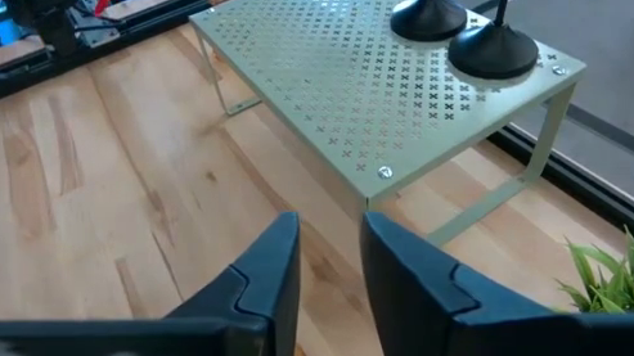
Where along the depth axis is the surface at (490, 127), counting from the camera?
Measured from the camera, the surface at (490, 127) is 29.7cm away.
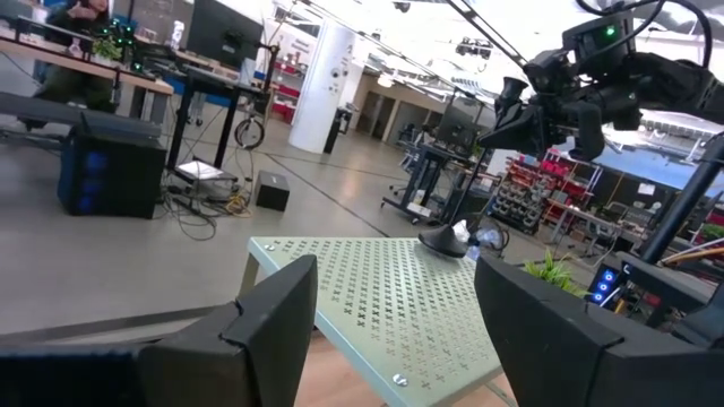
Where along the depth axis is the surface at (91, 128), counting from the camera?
Measured from the camera, the surface at (91, 128) is 212.5cm away.
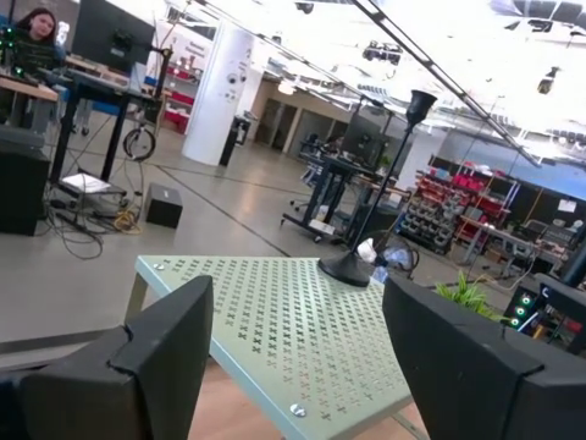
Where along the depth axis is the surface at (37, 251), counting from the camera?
Measured from the camera, the surface at (37, 251) is 212.5cm away.
